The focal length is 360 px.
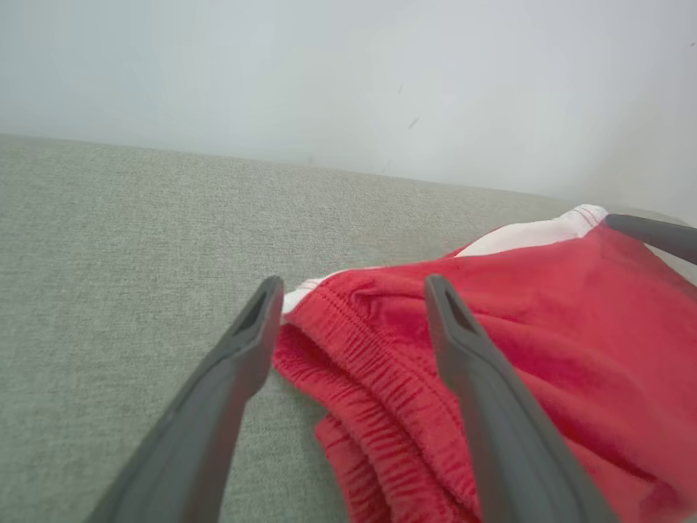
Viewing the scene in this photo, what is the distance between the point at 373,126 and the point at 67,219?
359 millimetres

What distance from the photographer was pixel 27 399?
0.371 feet

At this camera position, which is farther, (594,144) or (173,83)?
(594,144)

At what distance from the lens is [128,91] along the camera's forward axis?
36.1 cm

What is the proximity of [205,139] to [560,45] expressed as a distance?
45.5cm

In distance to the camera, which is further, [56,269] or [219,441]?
[56,269]

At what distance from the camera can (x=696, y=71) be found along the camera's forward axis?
51.2 cm

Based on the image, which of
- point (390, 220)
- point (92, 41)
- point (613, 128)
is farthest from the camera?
point (613, 128)

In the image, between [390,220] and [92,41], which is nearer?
[390,220]

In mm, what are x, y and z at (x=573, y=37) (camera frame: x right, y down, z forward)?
(283, -283, 440)

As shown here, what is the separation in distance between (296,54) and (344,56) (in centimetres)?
5.3

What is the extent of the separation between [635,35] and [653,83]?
10.0 cm

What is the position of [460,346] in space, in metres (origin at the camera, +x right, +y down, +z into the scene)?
(0.026, 0.019, 0.079)

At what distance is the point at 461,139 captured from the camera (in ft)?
1.626

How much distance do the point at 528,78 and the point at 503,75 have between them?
3.8cm

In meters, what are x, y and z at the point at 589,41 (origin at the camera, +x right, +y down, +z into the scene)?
(0.311, -0.284, 0.449)

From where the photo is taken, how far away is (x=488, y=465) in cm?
6.1

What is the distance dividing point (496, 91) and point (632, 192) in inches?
15.88

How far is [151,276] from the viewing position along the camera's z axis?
0.166 metres

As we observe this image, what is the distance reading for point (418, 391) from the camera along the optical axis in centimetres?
12.8

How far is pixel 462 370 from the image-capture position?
0.250 ft

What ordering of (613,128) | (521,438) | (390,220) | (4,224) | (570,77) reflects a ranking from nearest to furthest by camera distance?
(521,438) → (4,224) → (390,220) → (570,77) → (613,128)

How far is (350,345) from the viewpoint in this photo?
0.140m
